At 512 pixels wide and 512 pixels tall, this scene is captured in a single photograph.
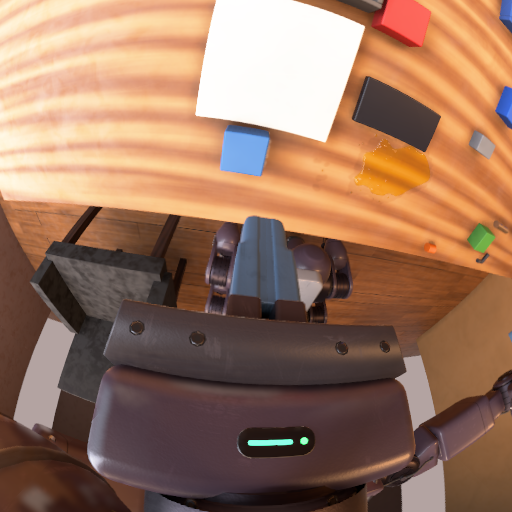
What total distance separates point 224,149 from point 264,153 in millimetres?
40

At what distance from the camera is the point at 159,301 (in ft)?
2.40

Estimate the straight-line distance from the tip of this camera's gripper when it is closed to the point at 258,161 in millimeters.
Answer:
130

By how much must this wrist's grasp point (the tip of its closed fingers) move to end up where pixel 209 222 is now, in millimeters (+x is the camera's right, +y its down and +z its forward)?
(-253, -174, 1104)

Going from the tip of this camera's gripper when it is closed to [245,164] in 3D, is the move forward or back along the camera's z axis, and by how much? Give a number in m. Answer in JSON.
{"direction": "forward", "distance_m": 0.097}

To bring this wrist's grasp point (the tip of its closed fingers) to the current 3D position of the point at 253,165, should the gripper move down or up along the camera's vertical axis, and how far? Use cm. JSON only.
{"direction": "up", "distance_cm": 8.6}

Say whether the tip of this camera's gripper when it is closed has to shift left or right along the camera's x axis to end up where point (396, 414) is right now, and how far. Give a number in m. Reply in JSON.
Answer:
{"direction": "right", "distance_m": 0.041}

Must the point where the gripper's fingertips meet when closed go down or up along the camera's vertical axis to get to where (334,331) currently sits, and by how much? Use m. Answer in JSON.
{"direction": "down", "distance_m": 0.031}

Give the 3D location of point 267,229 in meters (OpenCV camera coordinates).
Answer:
(0.005, -0.013, 0.111)

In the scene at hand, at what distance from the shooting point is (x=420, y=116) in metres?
0.19

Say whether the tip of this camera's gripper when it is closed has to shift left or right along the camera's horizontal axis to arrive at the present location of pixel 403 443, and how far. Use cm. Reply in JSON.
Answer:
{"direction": "right", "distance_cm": 4.2}

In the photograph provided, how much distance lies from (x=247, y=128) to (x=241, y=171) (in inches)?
1.88

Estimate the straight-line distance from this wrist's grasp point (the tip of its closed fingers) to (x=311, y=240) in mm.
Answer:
1232

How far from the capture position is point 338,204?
0.29 m

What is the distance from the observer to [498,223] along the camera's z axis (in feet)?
0.91

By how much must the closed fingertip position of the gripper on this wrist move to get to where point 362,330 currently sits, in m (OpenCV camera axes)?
(0.035, 0.032, -0.060)

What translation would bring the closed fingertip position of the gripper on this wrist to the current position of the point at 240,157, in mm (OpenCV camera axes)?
(-17, -93, 91)

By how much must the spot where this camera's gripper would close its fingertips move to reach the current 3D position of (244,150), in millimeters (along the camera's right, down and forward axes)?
(-13, -98, 85)

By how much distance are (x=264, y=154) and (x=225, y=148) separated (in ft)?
0.13

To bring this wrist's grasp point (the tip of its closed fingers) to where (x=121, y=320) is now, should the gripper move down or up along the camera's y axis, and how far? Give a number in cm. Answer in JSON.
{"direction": "down", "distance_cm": 2.5}
